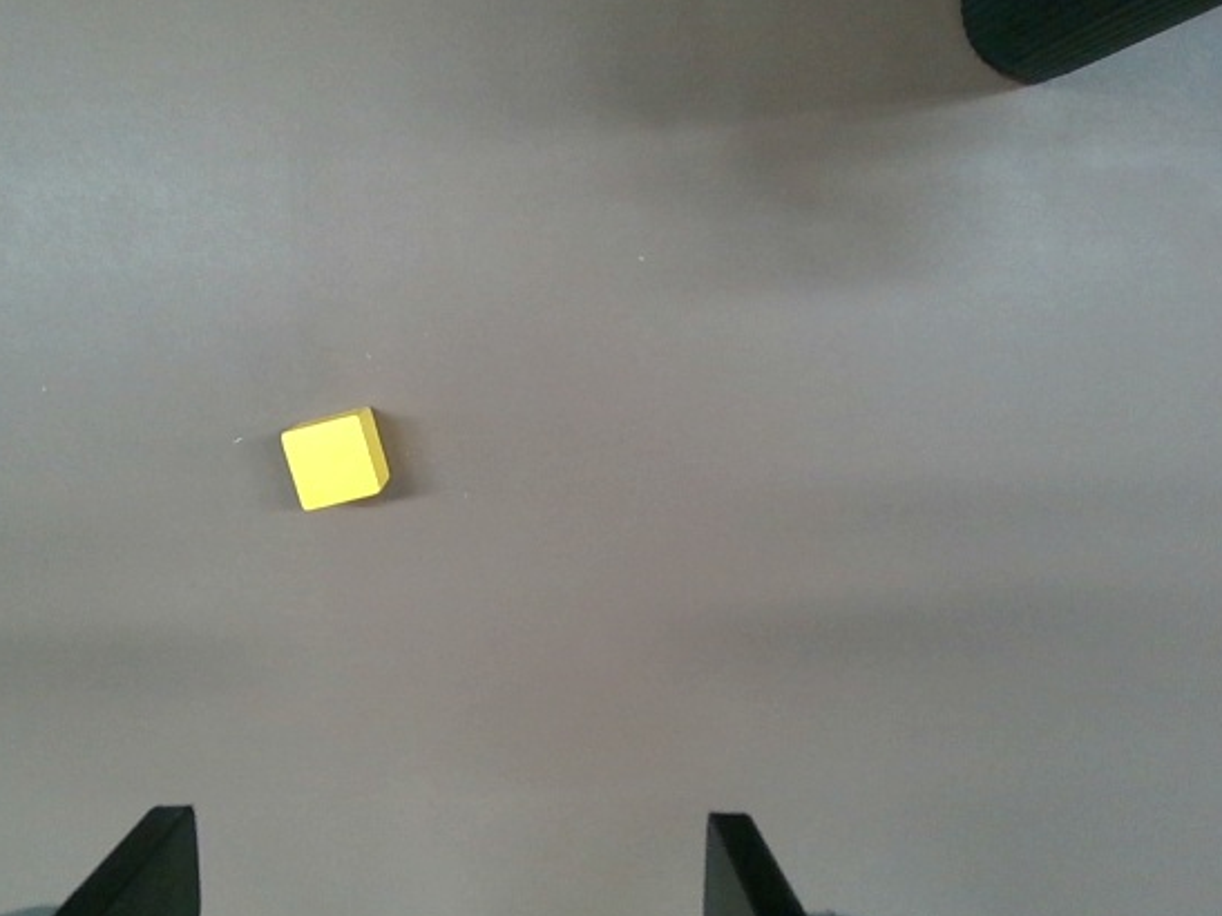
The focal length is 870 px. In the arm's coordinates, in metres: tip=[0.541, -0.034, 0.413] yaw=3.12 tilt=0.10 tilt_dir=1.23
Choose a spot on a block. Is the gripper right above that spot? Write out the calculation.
Block: at (338, 461)
Where the gripper would land: (513, 480)
Gap right in the picture ≈ -0.102 m
Gap up in the picture ≈ 0.021 m
Picture right, in the arm's axes = (cos(yaw), sin(yaw)) = (cos(3.12), sin(3.12)) = (-1.000, 0.022)
Picture up, in the arm's axes = (-sin(yaw), cos(yaw)) = (-0.022, -1.000)
Move = gap right × picture right + gap up × picture up = -0.102 × (-1.000, 0.022) + 0.021 × (-0.022, -1.000) = (0.102, -0.023) m
Goal = tip + move = (0.541, -0.034) + (0.102, -0.023) = (0.643, -0.057) m
Length of the move = √(0.102² + (-0.023)²) = 0.105 m
Lined up (within 0.02 m)? 0.105 ≥ 0.02, so no
